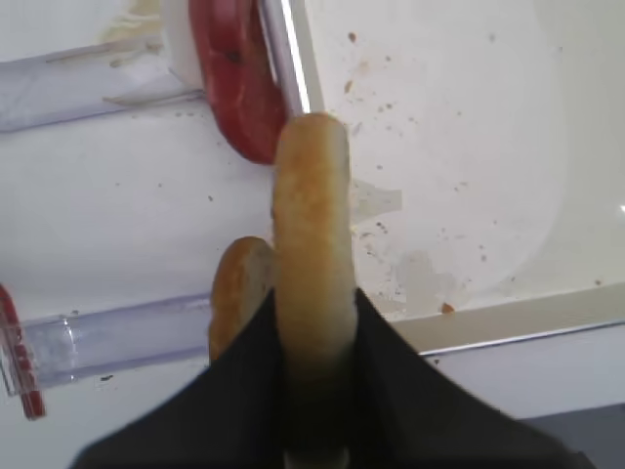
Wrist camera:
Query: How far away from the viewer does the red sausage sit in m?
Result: Roughly 0.19 m
